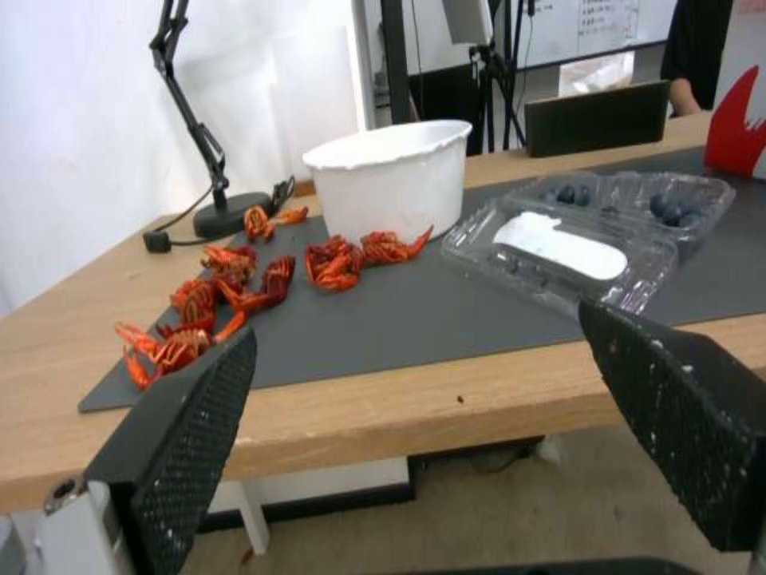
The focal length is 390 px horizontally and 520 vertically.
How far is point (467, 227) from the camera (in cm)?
44.5
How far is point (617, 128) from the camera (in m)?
0.700
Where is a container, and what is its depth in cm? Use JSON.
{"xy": [392, 178], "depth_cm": 43.3}
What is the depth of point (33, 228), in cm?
87.9
